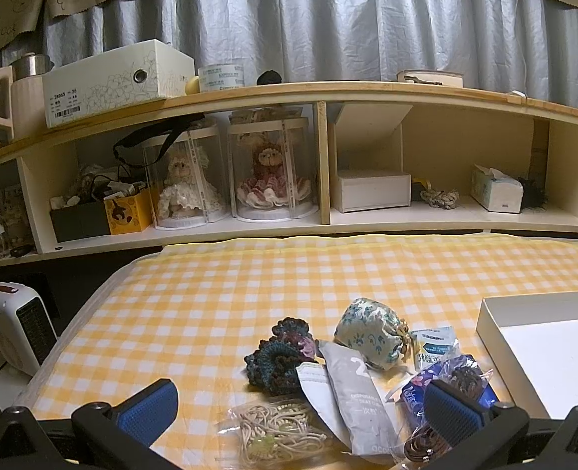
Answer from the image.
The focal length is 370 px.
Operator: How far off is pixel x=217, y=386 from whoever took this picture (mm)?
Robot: It's 387 millimeters away.
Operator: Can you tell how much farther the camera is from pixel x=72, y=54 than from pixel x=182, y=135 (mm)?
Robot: Just about 148 millimeters.
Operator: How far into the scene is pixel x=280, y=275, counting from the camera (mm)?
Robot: Approximately 610 millimeters.
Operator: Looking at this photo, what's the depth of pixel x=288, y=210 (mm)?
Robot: Roughly 803 millimeters from the viewpoint.
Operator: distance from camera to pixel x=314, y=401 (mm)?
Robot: 314 millimeters from the camera.
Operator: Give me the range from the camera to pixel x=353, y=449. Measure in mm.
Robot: About 273 millimeters.
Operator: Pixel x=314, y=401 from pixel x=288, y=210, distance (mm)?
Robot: Close to 530 millimeters.
